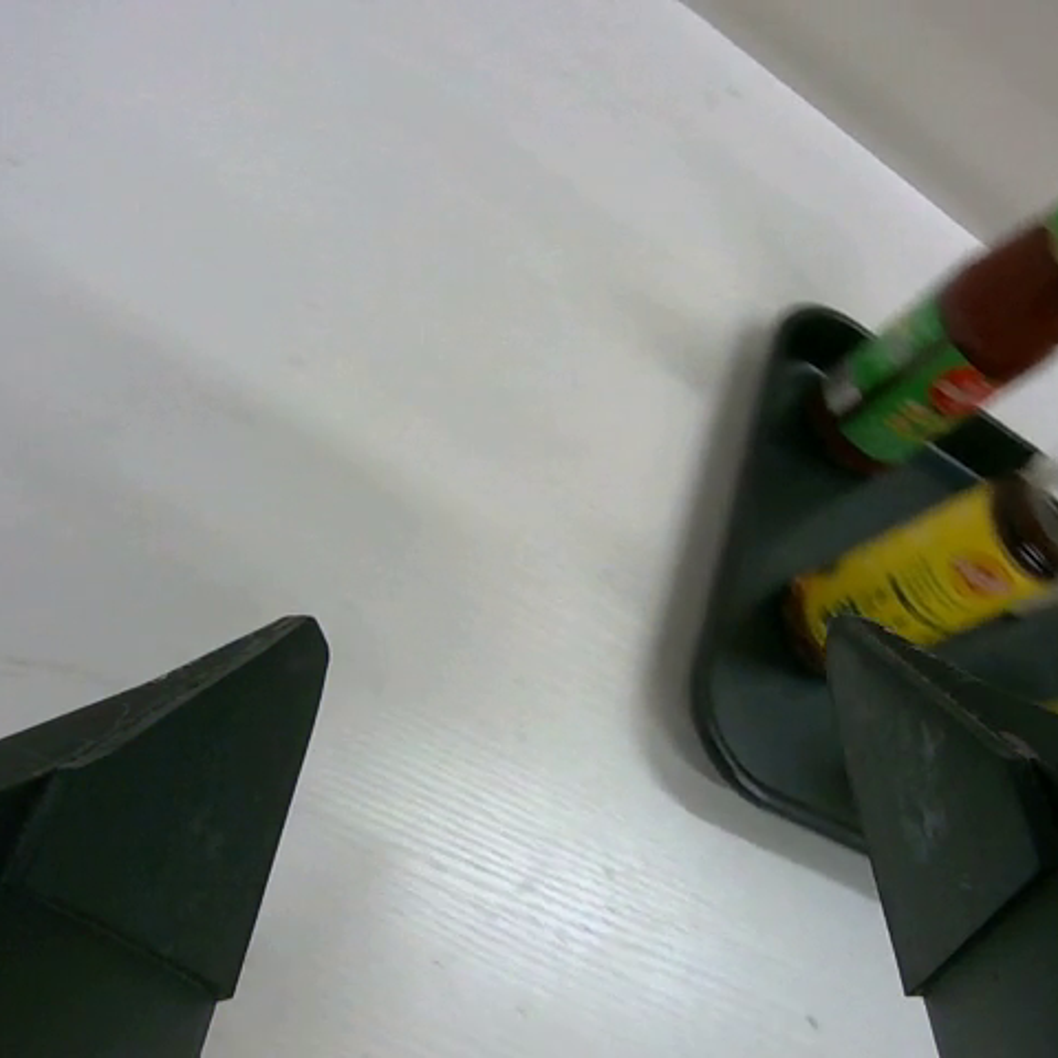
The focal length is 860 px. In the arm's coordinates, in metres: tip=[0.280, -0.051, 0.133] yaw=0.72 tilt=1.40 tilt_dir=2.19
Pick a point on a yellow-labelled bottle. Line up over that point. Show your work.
Yellow-labelled bottle: at (990, 549)
Spot straight below the gripper: (372, 779)
Gap right in the picture ~ 0.154 m
Gap up in the picture ~ 0.066 m
Picture right, in the arm's axes = (cos(yaw), sin(yaw)) = (cos(0.72), sin(0.72)) = (0.752, 0.659)
Picture up, in the arm's axes = (-sin(yaw), cos(yaw)) = (-0.659, 0.752)
Move = gap right * picture right + gap up * picture up = 0.154 * (0.752, 0.659) + 0.066 * (-0.659, 0.752) = (0.072, 0.151) m
New position = tip + move = (0.280, -0.051) + (0.072, 0.151) = (0.352, 0.100) m
Length of the move = sqrt(0.072**2 + 0.151**2) = 0.167 m
Lined up already (within 0.02 m)? 0.167 >= 0.02, so no
